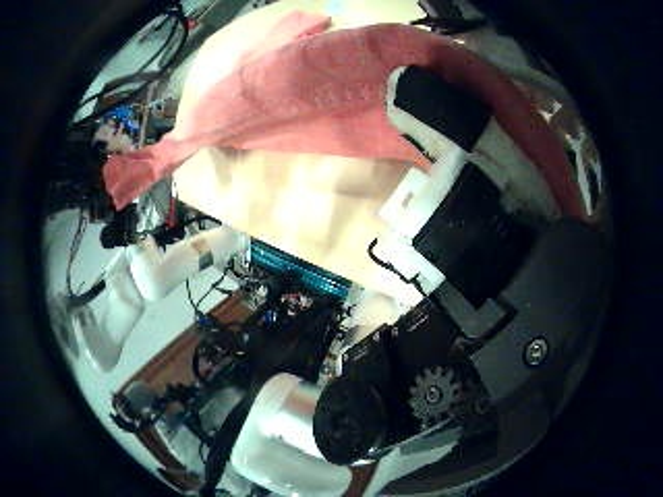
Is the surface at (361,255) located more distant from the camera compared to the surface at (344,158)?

yes

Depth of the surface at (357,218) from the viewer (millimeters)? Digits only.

261

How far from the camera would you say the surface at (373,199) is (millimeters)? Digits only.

239

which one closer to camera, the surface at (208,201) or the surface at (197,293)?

surface at (208,201)

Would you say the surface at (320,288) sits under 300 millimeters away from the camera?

no

